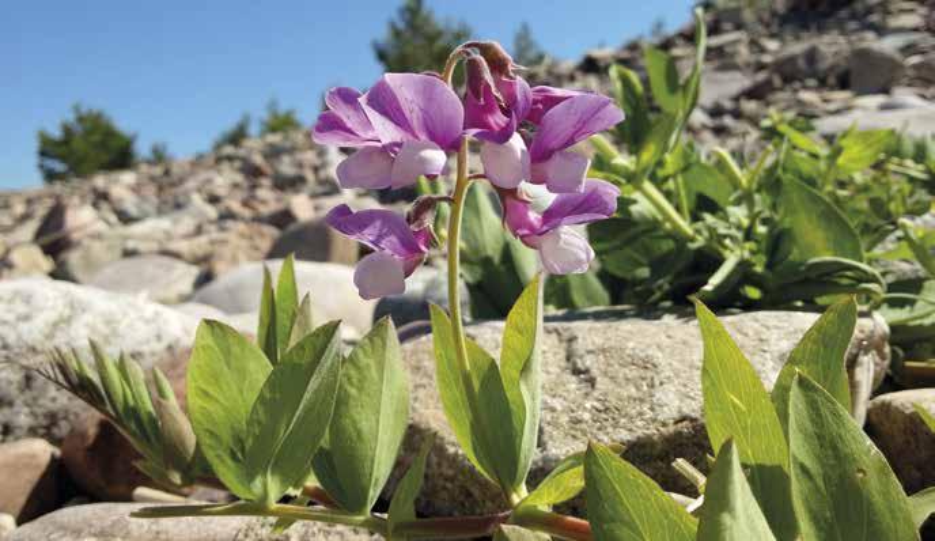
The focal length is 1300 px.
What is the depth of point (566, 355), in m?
0.446
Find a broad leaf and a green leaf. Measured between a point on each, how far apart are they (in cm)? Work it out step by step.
Broad leaf: at (366, 422), depth ≈ 31.6 cm
Green leaf: at (523, 374), depth ≈ 30.5 cm
Difference in the image plane ≈ 4.0 cm
Depth difference = 31.6 - 30.5 = 1.1 cm
Straight-line distance = sqrt(difference in the image plane^2 + depth difference^2) = sqrt(4.0^2 + 1.1^2) = 4.1 cm
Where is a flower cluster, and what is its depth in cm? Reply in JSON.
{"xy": [506, 156], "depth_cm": 26.6}
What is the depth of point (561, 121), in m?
0.270
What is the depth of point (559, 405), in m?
0.413
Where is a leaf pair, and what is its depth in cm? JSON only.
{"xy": [495, 392], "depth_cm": 30.3}
